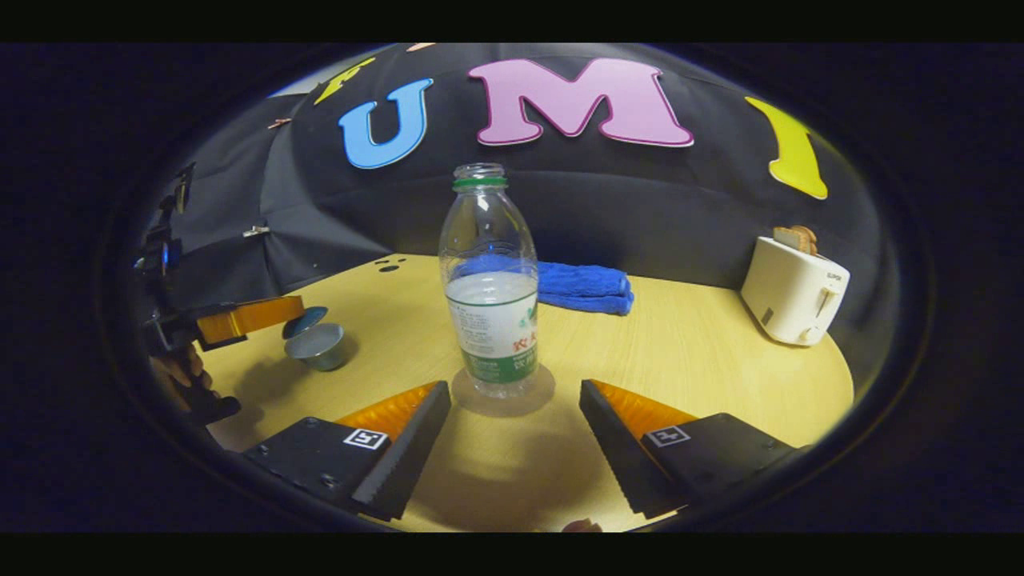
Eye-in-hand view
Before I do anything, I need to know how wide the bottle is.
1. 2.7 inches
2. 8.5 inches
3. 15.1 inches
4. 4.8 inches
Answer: 1. 2.7 inches
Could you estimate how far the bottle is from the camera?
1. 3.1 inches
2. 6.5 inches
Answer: 2. 6.5 inches
